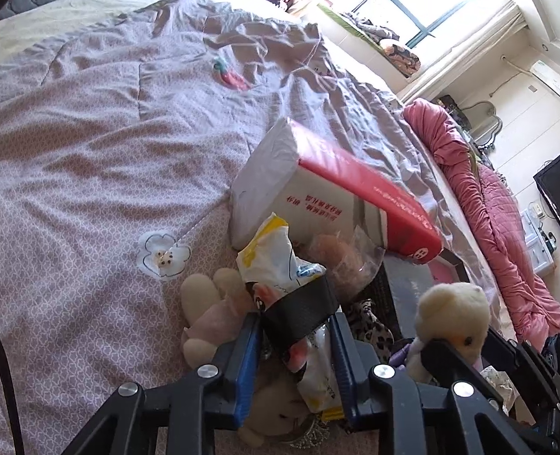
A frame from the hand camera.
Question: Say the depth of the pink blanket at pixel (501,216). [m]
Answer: 0.82 m

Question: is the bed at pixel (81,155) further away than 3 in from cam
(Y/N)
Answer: Y

